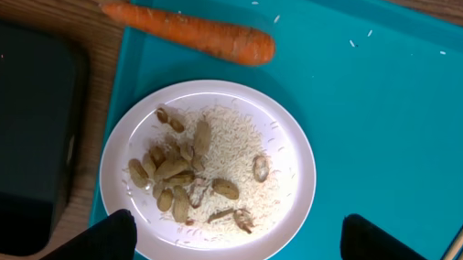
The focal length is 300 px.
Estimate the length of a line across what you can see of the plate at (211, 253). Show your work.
Real size ≈ 18.6 cm
Edges: (100, 177), (315, 177)
Size in pixels = 315 - 100 = 215 px
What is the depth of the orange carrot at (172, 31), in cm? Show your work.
Real size ≈ 11.8 cm
Edges: (115, 20), (274, 51)
Size in pixels = √((274 - 115)² + (51 - 20)²) = 162 px
Distance = focal length × real size / size in pixels = 300 × 11.8 / 162 = 21.9 cm
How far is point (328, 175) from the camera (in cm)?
28.6
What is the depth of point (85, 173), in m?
0.27
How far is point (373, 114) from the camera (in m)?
0.27
